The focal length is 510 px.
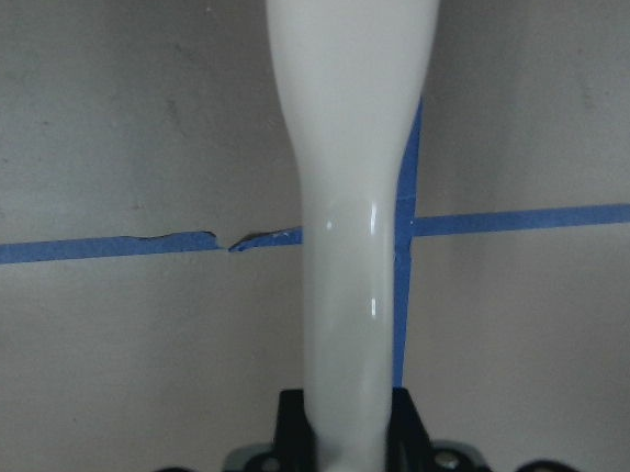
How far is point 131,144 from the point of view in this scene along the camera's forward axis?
20.1cm

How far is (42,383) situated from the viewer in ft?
0.867

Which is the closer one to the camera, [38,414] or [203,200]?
[203,200]

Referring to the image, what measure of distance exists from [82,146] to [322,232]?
12.1cm

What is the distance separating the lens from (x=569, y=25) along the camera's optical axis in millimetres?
188

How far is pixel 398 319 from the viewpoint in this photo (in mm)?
256

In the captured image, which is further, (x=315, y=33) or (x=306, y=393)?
(x=306, y=393)

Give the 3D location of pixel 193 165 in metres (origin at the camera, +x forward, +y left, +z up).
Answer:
(0.207, 0.050, 0.029)

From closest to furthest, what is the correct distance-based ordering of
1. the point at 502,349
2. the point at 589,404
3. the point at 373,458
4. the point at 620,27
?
1. the point at 373,458
2. the point at 620,27
3. the point at 502,349
4. the point at 589,404

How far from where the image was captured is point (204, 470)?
30.9 centimetres

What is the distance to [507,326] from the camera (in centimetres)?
26.3

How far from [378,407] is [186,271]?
126 mm

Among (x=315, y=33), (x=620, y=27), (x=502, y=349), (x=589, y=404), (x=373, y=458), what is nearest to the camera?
(x=315, y=33)

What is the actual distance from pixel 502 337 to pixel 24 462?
0.924ft

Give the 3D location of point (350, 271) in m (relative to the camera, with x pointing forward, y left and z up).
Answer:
(0.132, -0.009, -0.009)

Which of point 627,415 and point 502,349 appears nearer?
point 502,349

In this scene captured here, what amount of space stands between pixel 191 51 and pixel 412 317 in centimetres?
16.1

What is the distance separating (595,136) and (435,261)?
85mm

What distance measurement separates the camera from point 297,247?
231 millimetres

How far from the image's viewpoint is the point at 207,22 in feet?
0.591

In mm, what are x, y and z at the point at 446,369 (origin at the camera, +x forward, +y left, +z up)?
(276, -71, -72)

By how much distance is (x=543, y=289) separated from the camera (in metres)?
0.252

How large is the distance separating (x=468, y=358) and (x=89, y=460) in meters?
0.227
